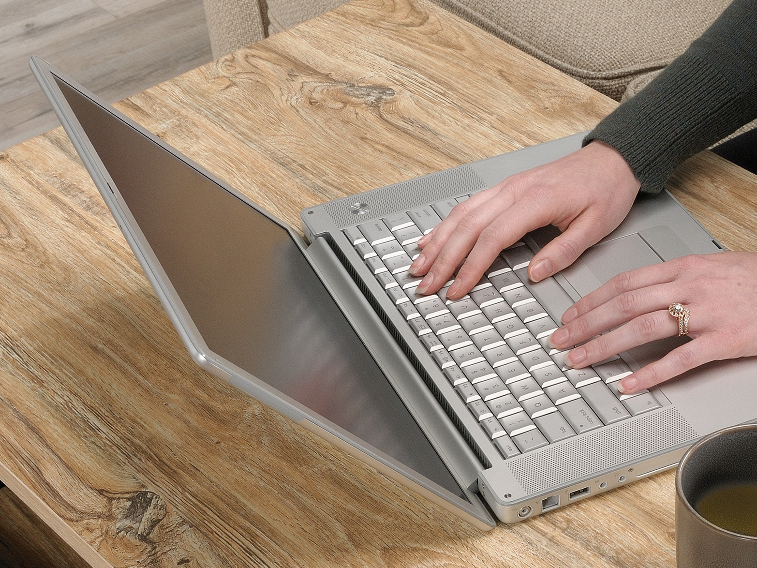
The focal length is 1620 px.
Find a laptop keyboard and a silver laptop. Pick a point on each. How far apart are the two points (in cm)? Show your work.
Laptop keyboard: pixel (496, 342), depth ≈ 90.8 cm
Silver laptop: pixel (423, 350), depth ≈ 90.8 cm
Offset in the image plane ≈ 4.1 cm
Depth offset = 90.8 - 90.8 = 0.0 cm
Total distance = sqrt(offset in the image plane^2 + depth offset^2) = sqrt(4.1^2 + 0.0^2) = 4.1 cm
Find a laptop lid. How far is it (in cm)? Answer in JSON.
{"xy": [249, 295], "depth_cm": 87.8}
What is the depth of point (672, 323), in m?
0.90
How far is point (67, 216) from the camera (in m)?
1.03
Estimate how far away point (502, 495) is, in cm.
82.9
